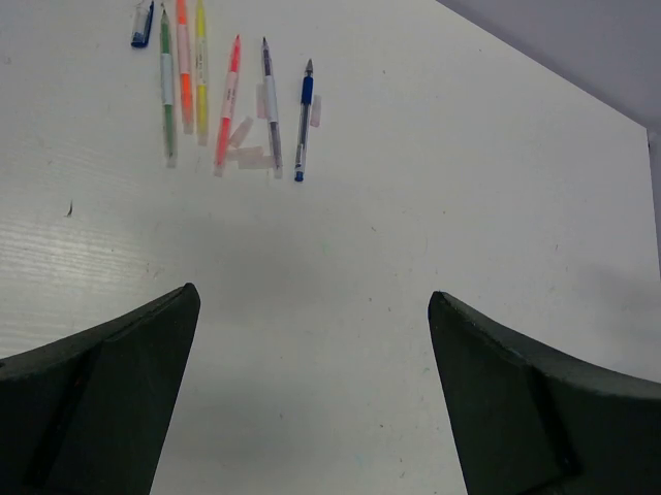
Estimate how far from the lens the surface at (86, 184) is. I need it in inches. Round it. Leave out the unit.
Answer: 12
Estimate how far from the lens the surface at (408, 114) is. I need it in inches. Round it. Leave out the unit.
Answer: 19
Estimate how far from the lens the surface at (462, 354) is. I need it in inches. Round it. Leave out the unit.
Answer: 4
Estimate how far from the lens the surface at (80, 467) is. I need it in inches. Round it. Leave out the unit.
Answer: 3
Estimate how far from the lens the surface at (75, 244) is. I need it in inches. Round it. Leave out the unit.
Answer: 12
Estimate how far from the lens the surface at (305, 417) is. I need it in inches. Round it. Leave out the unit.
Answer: 14
